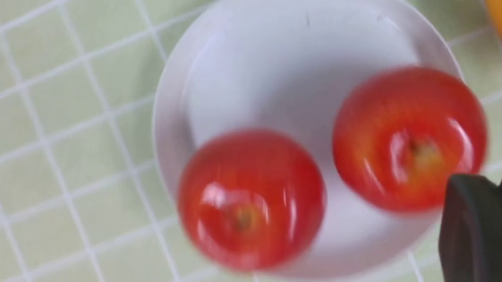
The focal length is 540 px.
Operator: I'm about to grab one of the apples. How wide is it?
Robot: 7.6 centimetres
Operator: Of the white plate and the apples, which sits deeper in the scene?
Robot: The white plate
